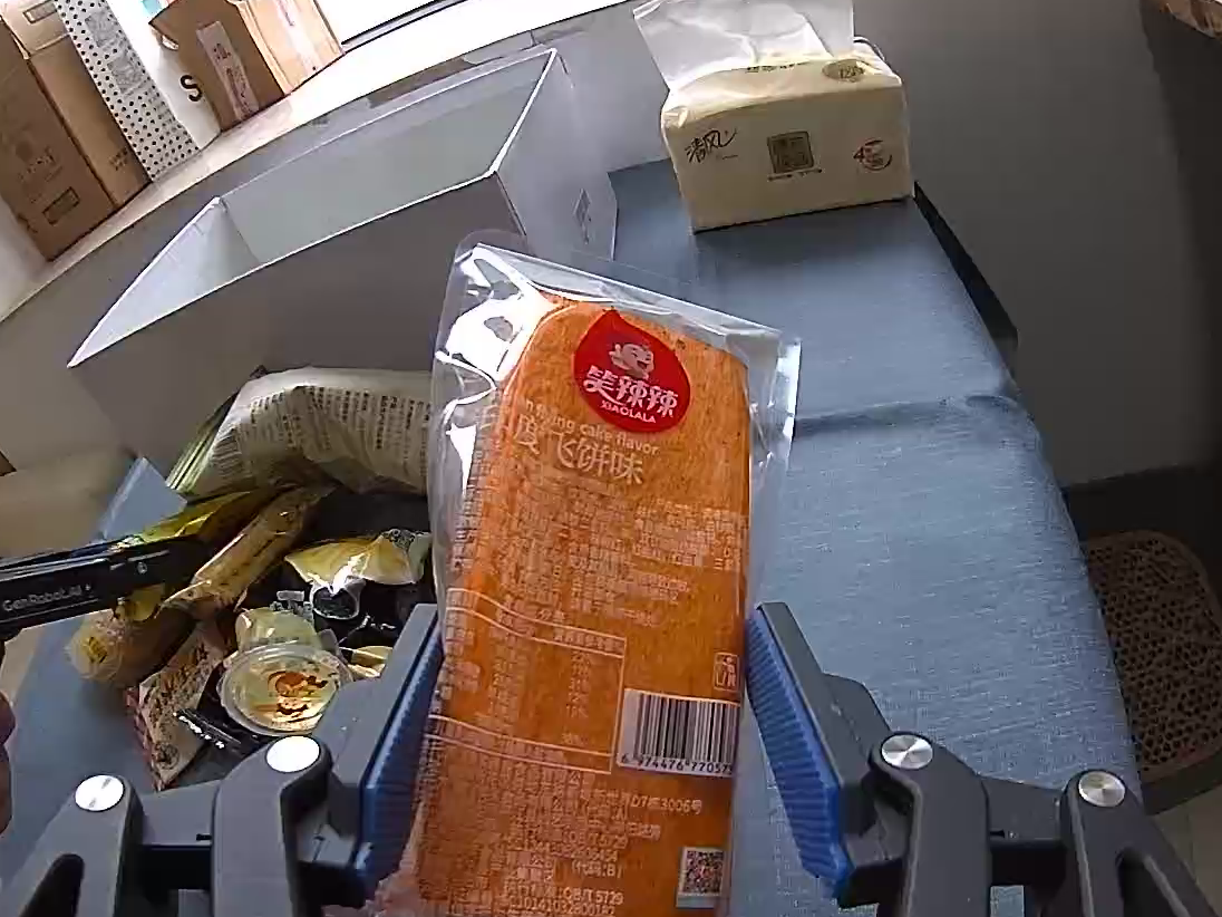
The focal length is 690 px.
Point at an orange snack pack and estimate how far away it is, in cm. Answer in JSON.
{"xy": [608, 544], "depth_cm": 11.7}
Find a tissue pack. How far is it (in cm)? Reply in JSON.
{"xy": [786, 143], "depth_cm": 33.4}
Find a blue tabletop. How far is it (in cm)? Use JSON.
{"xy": [898, 522], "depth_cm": 21.7}
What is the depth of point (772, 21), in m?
0.317
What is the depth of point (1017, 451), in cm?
21.7
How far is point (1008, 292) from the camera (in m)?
0.513
